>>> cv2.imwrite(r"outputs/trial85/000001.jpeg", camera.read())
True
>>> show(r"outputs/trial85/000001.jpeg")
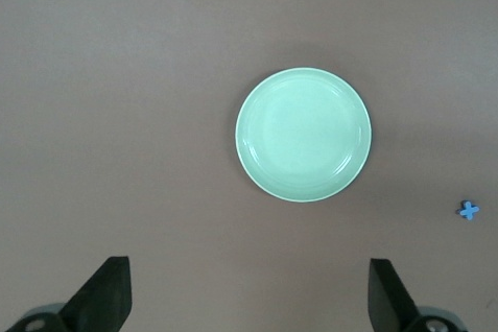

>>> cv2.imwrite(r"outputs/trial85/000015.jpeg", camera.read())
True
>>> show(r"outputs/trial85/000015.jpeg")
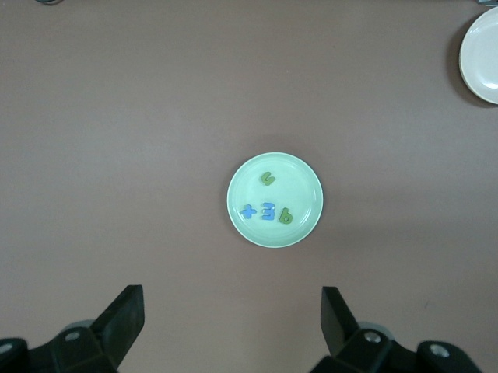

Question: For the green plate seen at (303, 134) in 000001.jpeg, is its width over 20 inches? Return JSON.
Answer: {"result": false}

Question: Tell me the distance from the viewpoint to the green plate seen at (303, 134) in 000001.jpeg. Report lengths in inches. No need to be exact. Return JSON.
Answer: {"result_in": 24}

